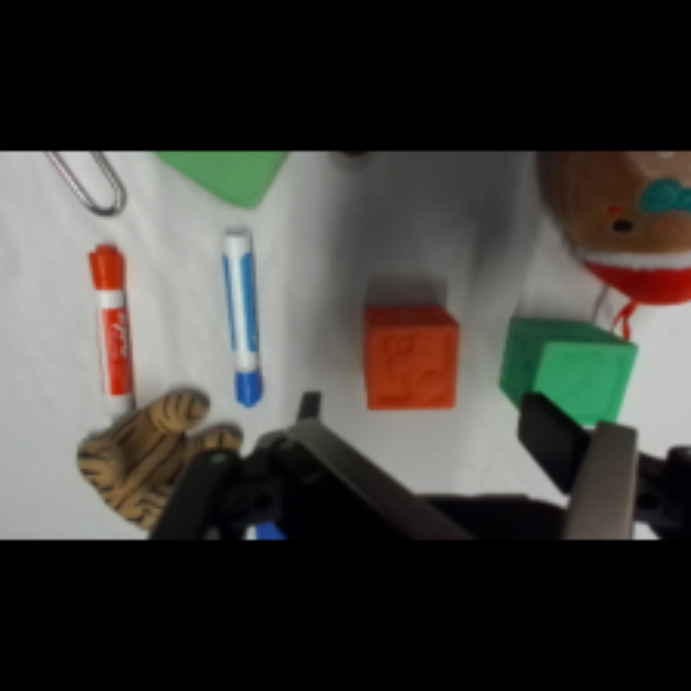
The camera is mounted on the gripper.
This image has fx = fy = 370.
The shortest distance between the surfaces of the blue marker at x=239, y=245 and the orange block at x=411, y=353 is 0.075 m.
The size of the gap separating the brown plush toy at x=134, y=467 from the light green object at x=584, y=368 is 0.202 m.
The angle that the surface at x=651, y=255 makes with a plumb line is 48 deg.
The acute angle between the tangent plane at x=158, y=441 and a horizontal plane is 66 deg.
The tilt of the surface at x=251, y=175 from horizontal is 42 deg.
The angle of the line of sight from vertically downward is 18 deg.
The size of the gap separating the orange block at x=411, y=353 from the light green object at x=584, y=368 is 0.048 m.
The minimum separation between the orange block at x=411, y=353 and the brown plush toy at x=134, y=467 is 0.110 m.
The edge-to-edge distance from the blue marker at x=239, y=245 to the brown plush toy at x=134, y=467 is 0.022 m.
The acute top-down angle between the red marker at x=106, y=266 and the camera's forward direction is 2 deg.
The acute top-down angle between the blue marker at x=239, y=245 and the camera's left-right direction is 88 deg.
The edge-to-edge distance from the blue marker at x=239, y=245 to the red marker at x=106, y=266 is 0.074 m.
